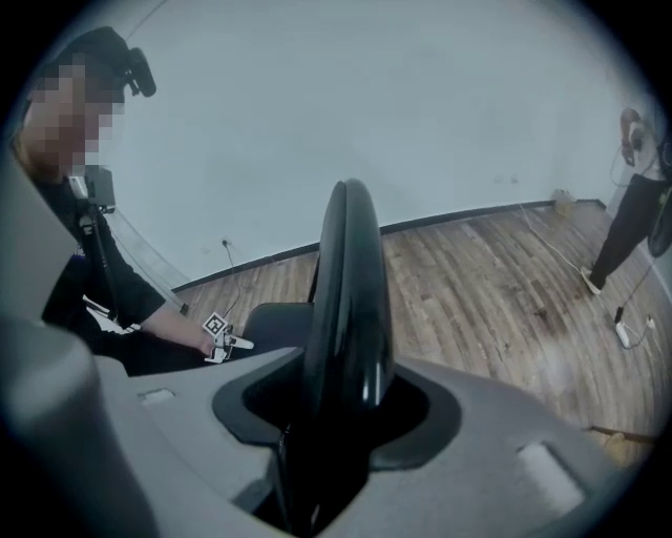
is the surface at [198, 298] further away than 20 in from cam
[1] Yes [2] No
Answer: [1]
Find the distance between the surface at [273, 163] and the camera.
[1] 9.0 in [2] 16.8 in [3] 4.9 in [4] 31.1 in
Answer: [4]
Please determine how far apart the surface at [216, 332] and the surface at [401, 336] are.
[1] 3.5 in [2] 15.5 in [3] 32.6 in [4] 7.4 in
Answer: [3]
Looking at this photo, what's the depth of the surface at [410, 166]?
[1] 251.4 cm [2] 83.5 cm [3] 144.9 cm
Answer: [2]
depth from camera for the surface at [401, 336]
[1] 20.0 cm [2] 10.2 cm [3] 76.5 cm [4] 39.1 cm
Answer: [3]
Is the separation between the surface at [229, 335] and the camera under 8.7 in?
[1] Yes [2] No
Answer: [2]
